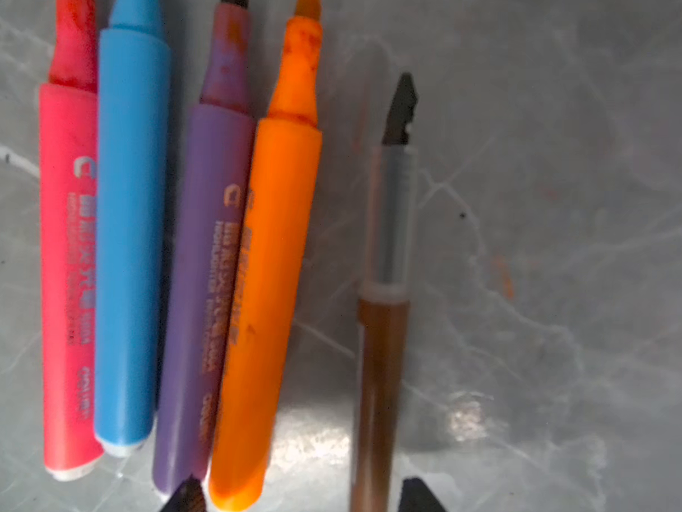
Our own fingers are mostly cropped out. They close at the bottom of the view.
Q1. How much further along its pointing direction must the tool tip go to reach the level of the pen at (287, 134)? Tell me briefly.
A1. 0.024m from the fingertips.

Q2. State the lateral offset of the pen at (287, 134) with respect to the gripper tips. Tell me briefly.
A2. Should be 0.001m left.

Q3. State the up/down offset of the pen at (287, 134) from the gripper's pointing line in the gripper's frame. Tell me briefly.
A3. Move 0.078m up.

